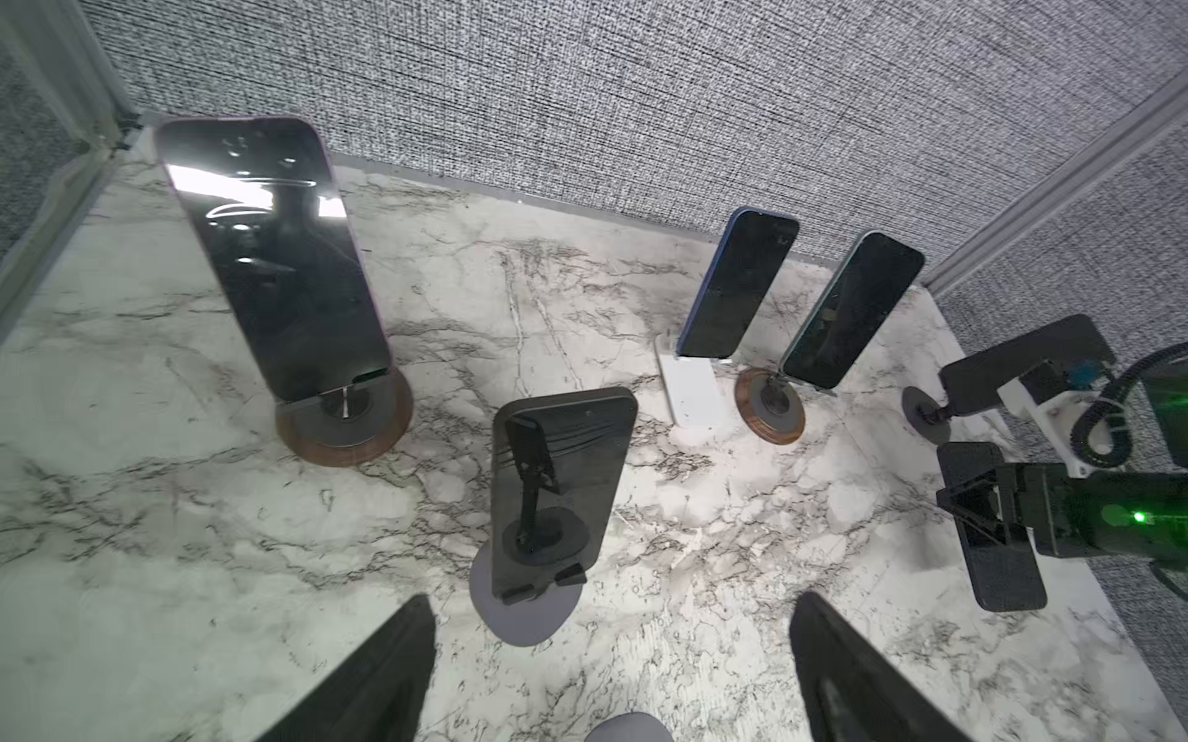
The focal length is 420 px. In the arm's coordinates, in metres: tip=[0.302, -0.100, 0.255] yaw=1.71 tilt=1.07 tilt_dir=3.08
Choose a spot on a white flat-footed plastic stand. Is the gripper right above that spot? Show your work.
White flat-footed plastic stand: pixel (690, 384)
Going straight down, the gripper lands at: (489, 650)
Error right in the image: about 0.182 m
Error up in the image: about 0.236 m
Image right, in the arm's axes = (cos(yaw), sin(yaw)) = (cos(1.71), sin(1.71)) = (-0.139, 0.990)
Image up, in the arm's axes = (-sin(yaw), cos(yaw)) = (-0.990, -0.139)
Move = error right * image right + error up * image up = 0.182 * (-0.139, 0.990) + 0.236 * (-0.990, -0.139) = (-0.259, 0.147) m
Target = tip + move = (0.302, -0.100) + (-0.259, 0.147) = (0.043, 0.047) m
Length of the move = sqrt((-0.259)^2 + 0.147^2) = 0.298 m
Lined up (within 0.02 m)? 0.298 >= 0.02, so no
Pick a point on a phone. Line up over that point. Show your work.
Phone: pixel (761, 233)
Going straight down, the gripper lands at: (489, 650)
Error right in the image: about 0.169 m
Error up in the image: about 0.285 m
Image right, in the arm's axes = (cos(yaw), sin(yaw)) = (cos(1.71), sin(1.71)) = (-0.139, 0.990)
Image up, in the arm's axes = (-sin(yaw), cos(yaw)) = (-0.990, -0.139)
Move = error right * image right + error up * image up = 0.169 * (-0.139, 0.990) + 0.285 * (-0.990, -0.139) = (-0.306, 0.128) m
Target = tip + move = (0.302, -0.100) + (-0.306, 0.128) = (-0.004, 0.028) m
Length of the move = sqrt((-0.306)^2 + 0.128^2) = 0.332 m
Already lined up (within 0.02 m)? 0.332 >= 0.02, so no
